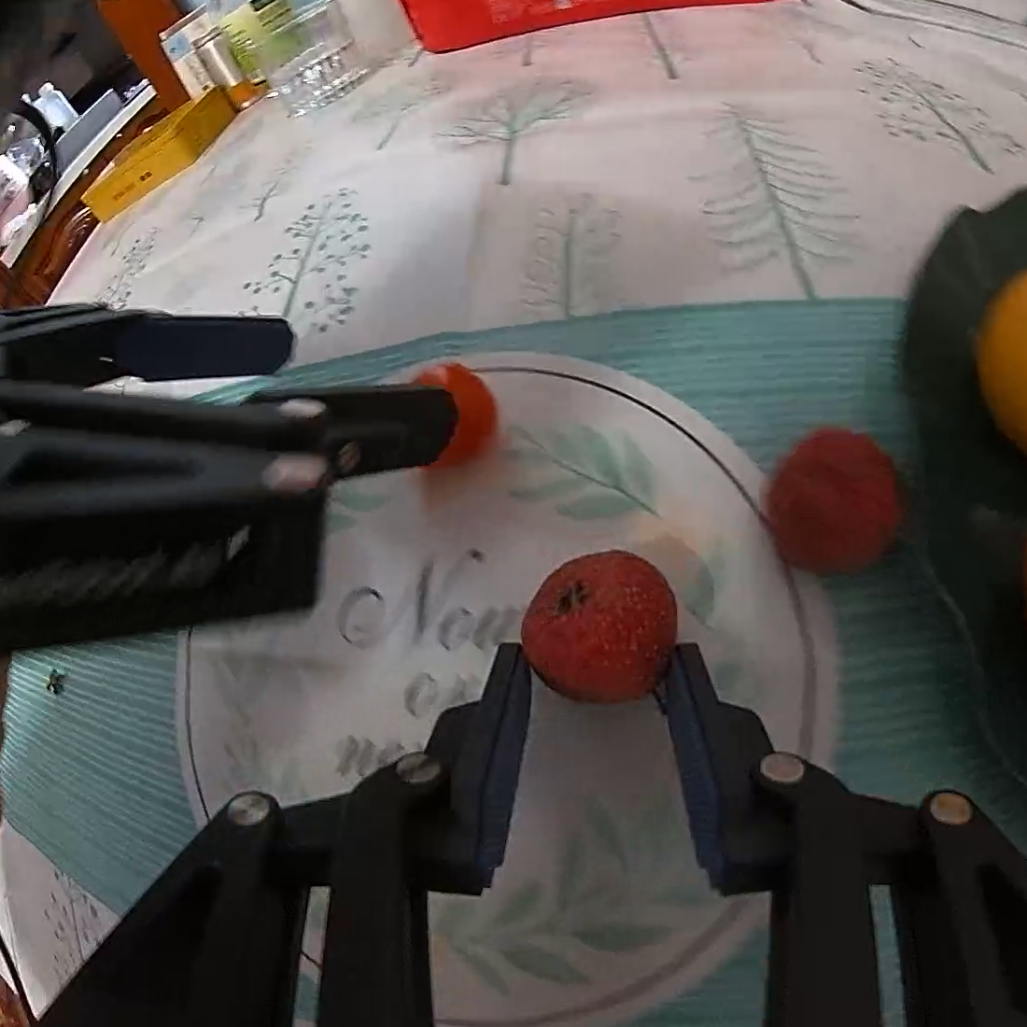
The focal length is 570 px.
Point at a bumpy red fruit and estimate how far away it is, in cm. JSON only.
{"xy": [602, 620], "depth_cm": 11.0}
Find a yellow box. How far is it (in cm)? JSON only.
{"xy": [208, 119], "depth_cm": 37.2}
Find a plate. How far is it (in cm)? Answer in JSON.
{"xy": [597, 920], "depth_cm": 11.0}
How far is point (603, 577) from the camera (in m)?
0.117
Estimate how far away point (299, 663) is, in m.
0.150
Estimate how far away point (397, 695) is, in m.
0.141
